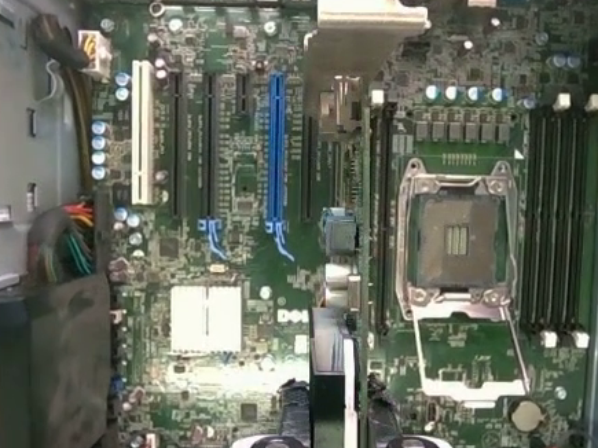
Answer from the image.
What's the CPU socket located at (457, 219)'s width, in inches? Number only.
2.9
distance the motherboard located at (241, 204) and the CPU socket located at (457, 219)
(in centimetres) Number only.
13.6
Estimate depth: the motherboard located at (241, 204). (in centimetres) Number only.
33.9
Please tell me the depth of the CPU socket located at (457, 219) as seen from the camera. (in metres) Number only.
0.342
